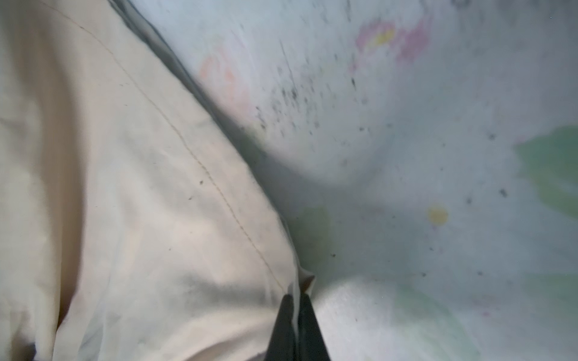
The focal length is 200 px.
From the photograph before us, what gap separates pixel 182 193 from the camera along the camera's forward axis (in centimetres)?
12.8

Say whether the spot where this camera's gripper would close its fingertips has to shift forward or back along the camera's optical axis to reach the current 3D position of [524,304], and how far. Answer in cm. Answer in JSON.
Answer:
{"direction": "back", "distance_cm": 1.9}

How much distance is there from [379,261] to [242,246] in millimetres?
74

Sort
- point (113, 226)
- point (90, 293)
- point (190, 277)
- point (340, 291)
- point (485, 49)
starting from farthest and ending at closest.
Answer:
1. point (90, 293)
2. point (113, 226)
3. point (190, 277)
4. point (340, 291)
5. point (485, 49)

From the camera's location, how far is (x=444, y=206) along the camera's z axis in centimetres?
8.1

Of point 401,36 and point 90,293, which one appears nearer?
point 401,36

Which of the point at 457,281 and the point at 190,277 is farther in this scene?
the point at 190,277

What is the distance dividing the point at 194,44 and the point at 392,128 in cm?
12.2

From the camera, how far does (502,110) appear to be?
7.0cm

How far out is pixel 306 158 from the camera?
0.104 meters

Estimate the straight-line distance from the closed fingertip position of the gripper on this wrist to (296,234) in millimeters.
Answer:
31

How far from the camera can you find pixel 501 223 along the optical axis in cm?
7.5

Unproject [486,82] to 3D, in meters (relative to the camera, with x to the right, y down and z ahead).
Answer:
(0.068, -0.034, 0.071)

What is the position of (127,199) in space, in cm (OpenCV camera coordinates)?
(-12.2, 0.8, 14.9)

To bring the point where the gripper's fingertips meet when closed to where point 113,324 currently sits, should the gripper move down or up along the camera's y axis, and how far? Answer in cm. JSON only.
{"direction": "down", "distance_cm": 6.0}

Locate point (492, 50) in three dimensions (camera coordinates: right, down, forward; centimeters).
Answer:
(6.8, -4.4, 6.9)

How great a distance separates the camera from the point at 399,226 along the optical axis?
0.294 feet

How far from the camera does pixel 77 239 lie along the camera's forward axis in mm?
189

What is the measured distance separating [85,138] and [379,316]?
24.2cm

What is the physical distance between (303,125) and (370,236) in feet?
0.195

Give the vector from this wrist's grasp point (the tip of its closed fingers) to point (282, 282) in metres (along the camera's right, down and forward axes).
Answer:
(-0.005, 0.000, 0.021)

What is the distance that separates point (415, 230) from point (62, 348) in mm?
355

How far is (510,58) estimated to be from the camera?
6.8cm

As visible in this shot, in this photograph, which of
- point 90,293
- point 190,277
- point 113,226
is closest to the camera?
point 190,277

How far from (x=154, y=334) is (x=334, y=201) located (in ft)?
0.518

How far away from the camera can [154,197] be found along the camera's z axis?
13.6cm
